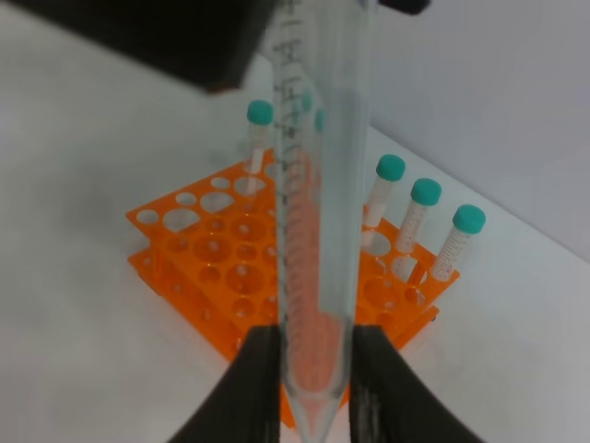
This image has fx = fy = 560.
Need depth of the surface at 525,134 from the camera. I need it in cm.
It's roughly 56.4 centimeters from the lens.
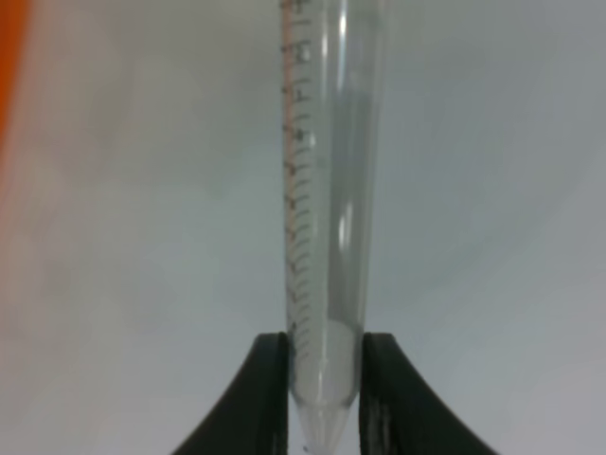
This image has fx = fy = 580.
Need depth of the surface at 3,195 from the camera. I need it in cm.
It's roughly 24.2 centimeters from the lens.
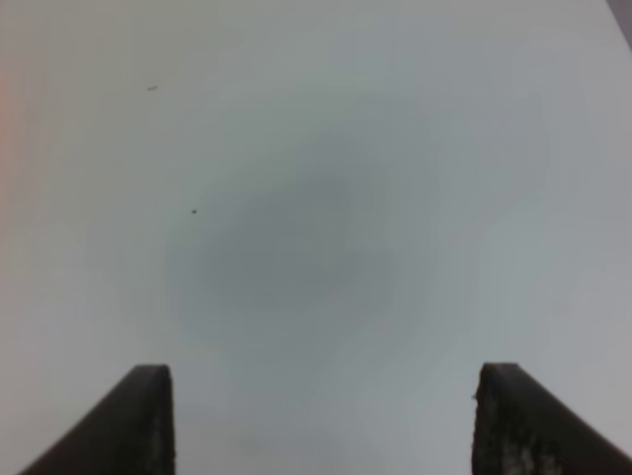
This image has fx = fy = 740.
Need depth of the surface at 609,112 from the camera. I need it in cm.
It's roughly 50.1 centimeters from the lens.
